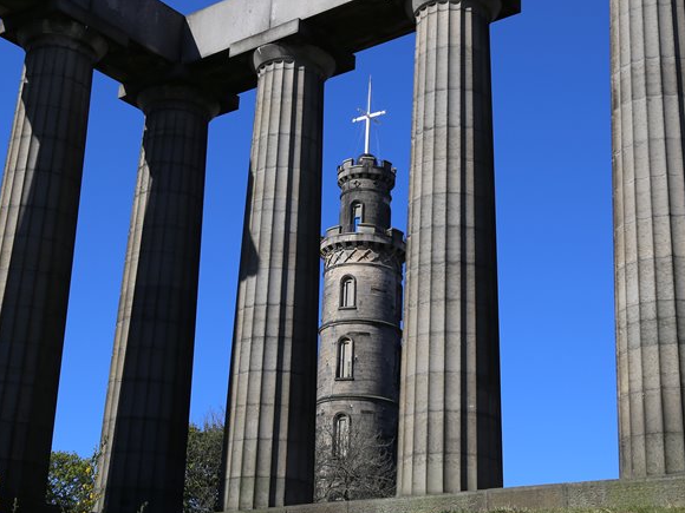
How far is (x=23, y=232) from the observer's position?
3423 cm

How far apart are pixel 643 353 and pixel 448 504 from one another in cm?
539

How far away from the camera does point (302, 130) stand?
1427 inches

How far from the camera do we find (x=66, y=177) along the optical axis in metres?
35.3

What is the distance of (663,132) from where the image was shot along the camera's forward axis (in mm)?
28224

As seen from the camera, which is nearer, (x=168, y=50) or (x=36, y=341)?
(x=36, y=341)

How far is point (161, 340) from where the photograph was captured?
36.6m

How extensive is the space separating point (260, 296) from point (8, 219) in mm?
7557

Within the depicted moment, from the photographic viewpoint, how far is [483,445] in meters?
29.0

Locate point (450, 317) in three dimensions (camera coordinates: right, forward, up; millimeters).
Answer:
(2650, 29926, -1503)

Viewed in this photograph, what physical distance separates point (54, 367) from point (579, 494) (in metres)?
16.0

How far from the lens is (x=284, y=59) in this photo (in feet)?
121

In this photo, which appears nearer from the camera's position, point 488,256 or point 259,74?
point 488,256

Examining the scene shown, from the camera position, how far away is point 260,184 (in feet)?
117

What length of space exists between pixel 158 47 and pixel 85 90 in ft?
11.7

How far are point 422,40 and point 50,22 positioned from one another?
1139cm

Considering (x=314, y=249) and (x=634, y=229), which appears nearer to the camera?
(x=634, y=229)

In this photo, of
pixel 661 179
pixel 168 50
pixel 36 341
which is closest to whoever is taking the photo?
pixel 661 179

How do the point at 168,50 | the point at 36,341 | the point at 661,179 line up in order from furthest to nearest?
the point at 168,50
the point at 36,341
the point at 661,179

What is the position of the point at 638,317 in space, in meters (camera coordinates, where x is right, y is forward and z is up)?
(6.53, 26.98, -1.35)

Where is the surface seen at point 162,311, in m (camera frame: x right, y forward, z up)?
(-5.47, 36.91, -1.68)

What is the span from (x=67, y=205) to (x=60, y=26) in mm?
5648

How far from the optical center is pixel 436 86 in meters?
32.6
